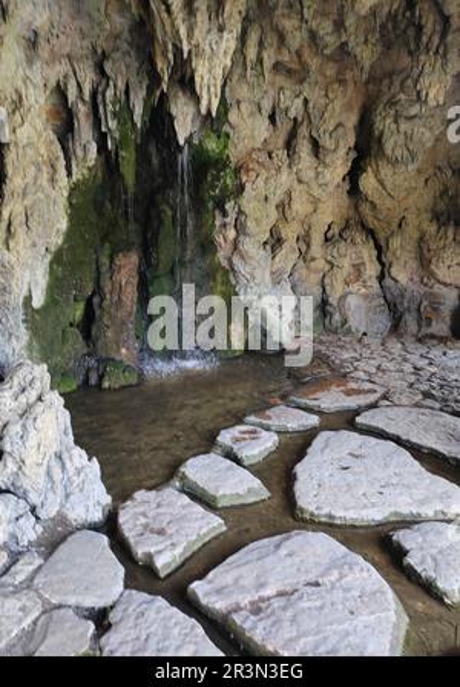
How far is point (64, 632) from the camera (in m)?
2.31
